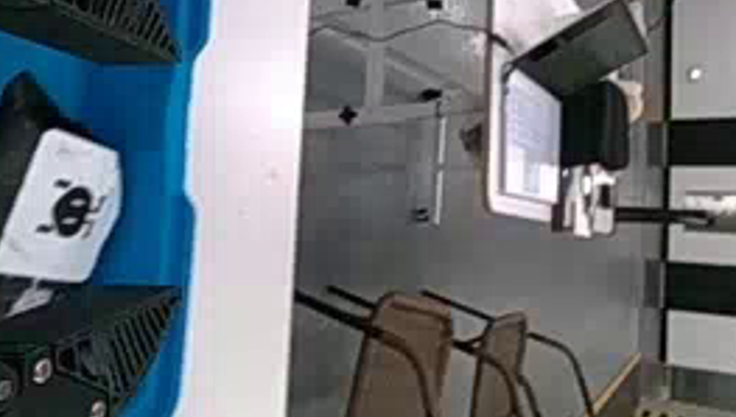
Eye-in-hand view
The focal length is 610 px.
Who's farther from the camera here, point (519, 51) or point (594, 275)? Return JSON. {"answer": "point (594, 275)"}
Could you tell me how far apart point (228, 166) and point (706, 166) really are, in meters? Return JSON. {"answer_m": 8.043}
Point (236, 60) is it farther from camera than point (706, 166)? Return JSON. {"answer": false}
What's the distance from my viewpoint to point (228, 166), in meters? Return JSON. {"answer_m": 0.445}
